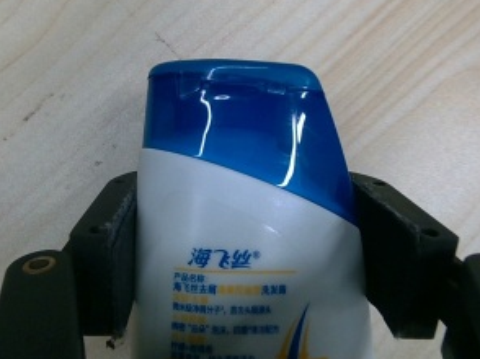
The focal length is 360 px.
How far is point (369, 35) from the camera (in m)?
0.114
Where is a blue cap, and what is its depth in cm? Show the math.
Location: (239, 115)
Opposite edges: (243, 172), (282, 65)
Span in the image = √((282 − 243)² + (172 − 65)²) = 114 px
Real span ≈ 2.2 cm
Distance from the camera = focal length × real span ÷ span in the image = 360 × 2.2 ÷ 114 = 6.9 cm
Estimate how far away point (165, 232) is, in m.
0.067
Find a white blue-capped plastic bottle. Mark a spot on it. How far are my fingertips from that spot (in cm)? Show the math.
Where the fingertips would meet: pixel (244, 196), depth ≈ 11.4 cm
White blue-capped plastic bottle: pixel (253, 302), depth ≈ 6.3 cm
Forward = object depth − fingertip depth = 6.3 − 11.4 = -5.1 cm
Right of the fingertips ≈ -0.3 cm
Down from the fingertips ≈ 1.6 cm
Distance = √(forward² + right² + down²) = √((-5.1)² + (-0.3)² + 1.6²) = 5.4 cm
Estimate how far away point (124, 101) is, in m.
0.112
